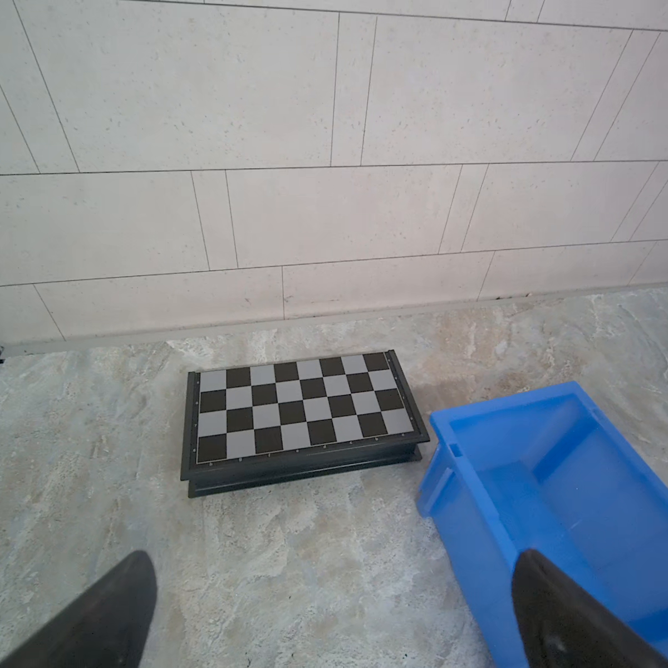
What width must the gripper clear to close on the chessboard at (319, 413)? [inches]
Around 4.7 in.

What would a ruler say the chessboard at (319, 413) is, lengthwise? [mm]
Around 238 mm.

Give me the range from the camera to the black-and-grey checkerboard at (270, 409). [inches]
Around 15.5 in.

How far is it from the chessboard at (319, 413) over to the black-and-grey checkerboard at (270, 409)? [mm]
Around 51 mm.

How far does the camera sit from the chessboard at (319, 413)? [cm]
Around 39.4 cm.

